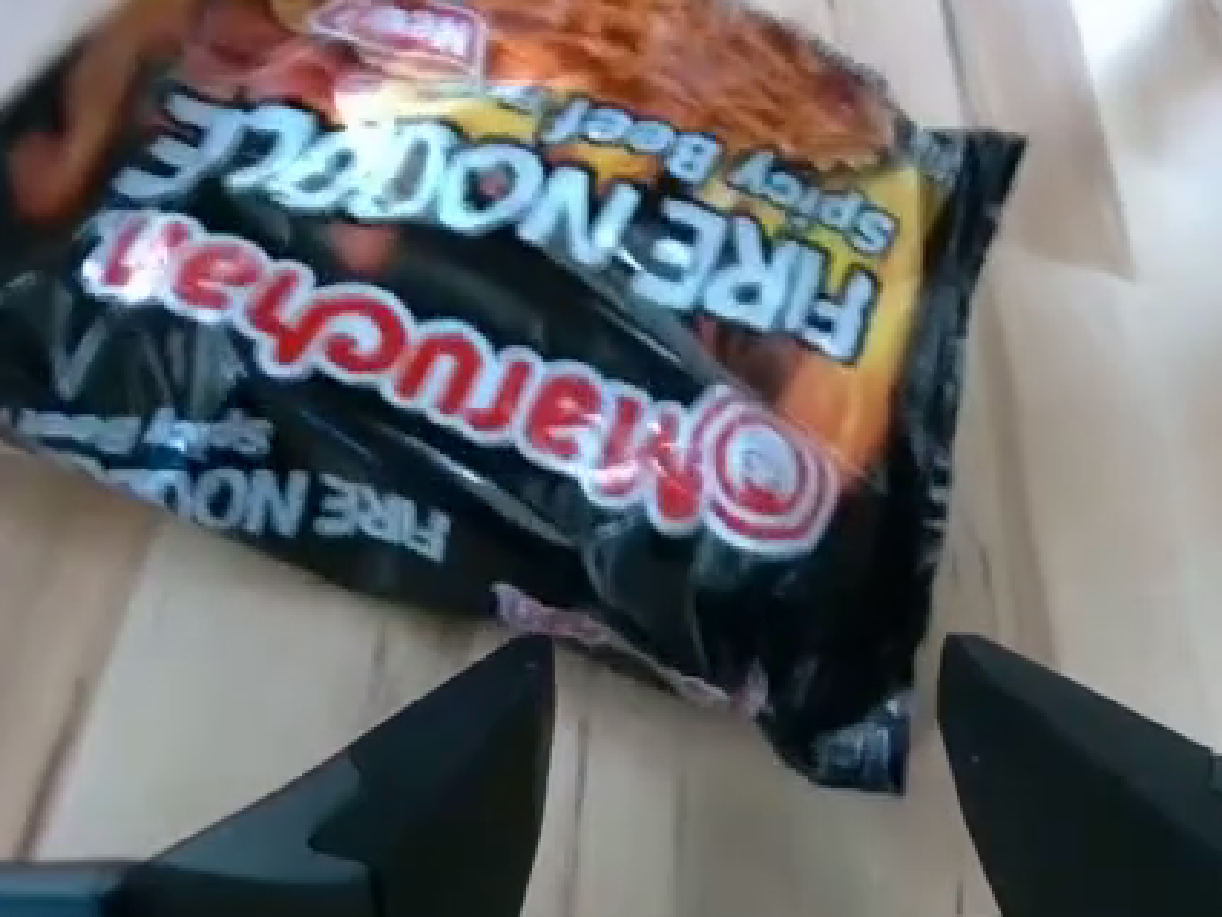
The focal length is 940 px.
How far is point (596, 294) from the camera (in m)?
0.123
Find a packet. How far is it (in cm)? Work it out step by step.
Pixel: (461, 283)
Opposite edges: (25, 91), (946, 458)
Span in pixels = sqrt((946 - 25)^2 + (458 - 91)^2) = 991 px
Actual span: about 12.9 cm
Depth = focal length * actual span / span in pixels = 940 * 12.9 / 991 = 12.2 cm
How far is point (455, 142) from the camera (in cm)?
12.6
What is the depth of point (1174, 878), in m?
0.066
